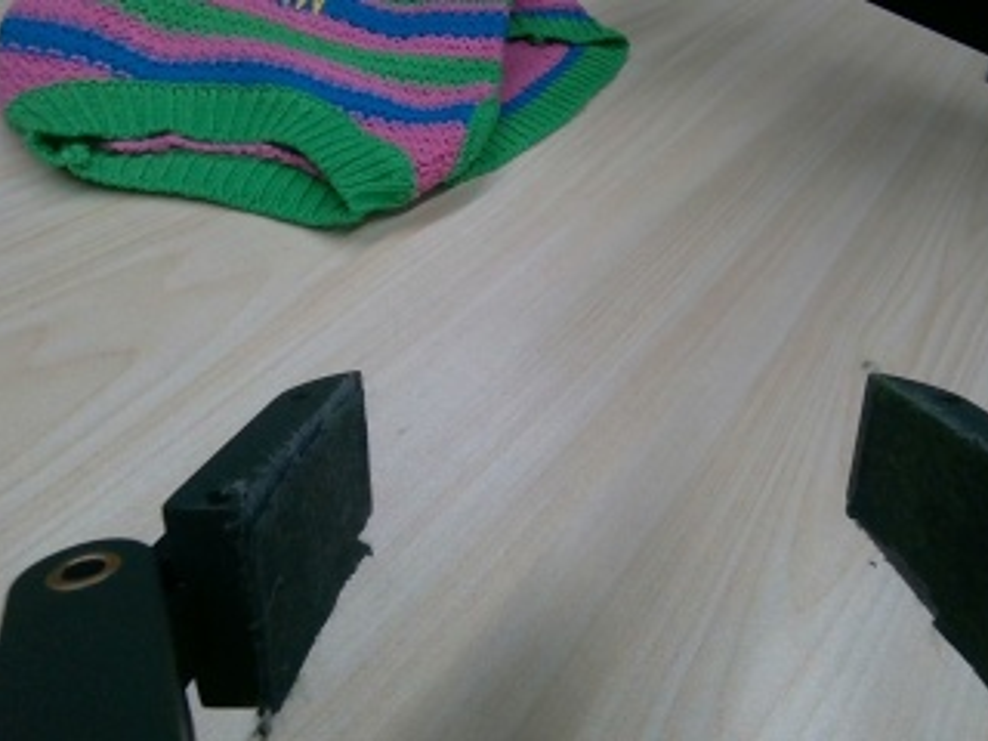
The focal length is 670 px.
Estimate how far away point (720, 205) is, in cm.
25.6
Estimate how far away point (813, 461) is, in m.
0.189
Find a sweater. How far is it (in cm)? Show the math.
Pixel: (301, 94)
Opposite edges: (4, 114), (575, 114)
Span in pixels = 575 - 4 = 571 px
Real span: about 19.2 cm
Distance from the camera = focal length * real span / span in pixels = 670 * 19.2 / 571 = 22.5 cm
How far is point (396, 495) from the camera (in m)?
0.160
